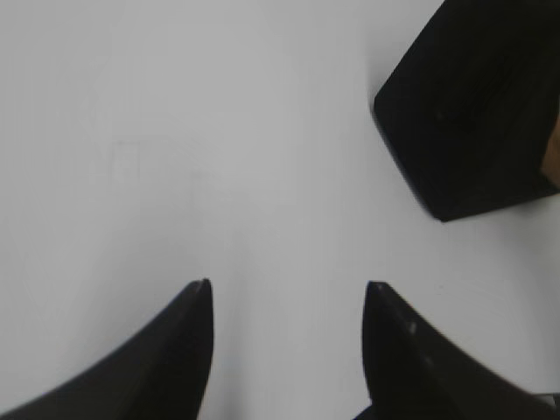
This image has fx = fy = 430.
Is pixel [508, 142] nearer to the point the photo was taken from than pixel [115, 74]?
Answer:
yes
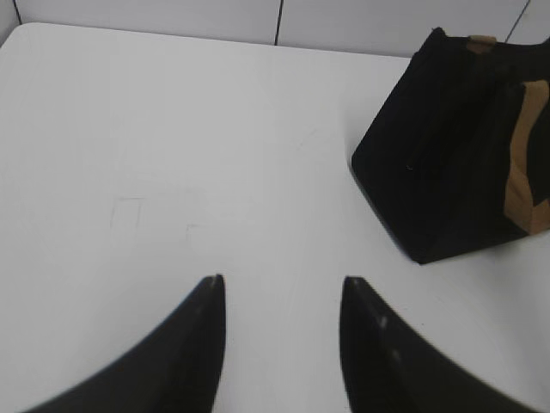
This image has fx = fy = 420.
Is pixel [212, 40] nearer to the point the photo was taken from than the bag located at [448, 156]?
Answer:
no
